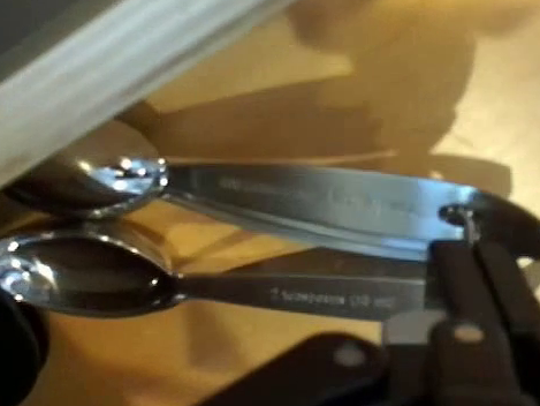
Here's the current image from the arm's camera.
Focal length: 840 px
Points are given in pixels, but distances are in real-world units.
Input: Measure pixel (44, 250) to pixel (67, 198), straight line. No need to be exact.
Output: 0.02 m
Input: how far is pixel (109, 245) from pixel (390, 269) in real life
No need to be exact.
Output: 0.07 m
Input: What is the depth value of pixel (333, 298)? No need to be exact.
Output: 0.21 m
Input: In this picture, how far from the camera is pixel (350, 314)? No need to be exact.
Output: 0.21 m
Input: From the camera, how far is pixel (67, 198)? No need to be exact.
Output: 0.20 m
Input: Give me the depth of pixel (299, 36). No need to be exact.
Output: 0.20 m
